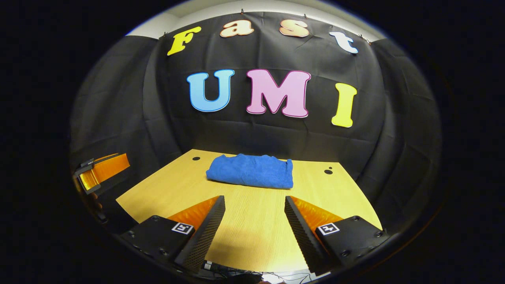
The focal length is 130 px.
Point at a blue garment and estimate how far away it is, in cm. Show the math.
Pixel: (252, 170)
Opposite edges: (209, 166), (292, 173)
Size in pixels = √((292 - 209)² + (173 - 166)²) = 83 px
Physical size ≈ 42.5 cm
Distance = focal length × physical size / size in pixels = 130 × 42.5 / 83 = 66.6 cm
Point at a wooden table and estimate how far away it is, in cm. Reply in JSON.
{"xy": [244, 225], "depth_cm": 32.6}
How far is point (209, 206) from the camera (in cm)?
11.6
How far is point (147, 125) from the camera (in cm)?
71.4
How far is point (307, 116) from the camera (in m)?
0.670
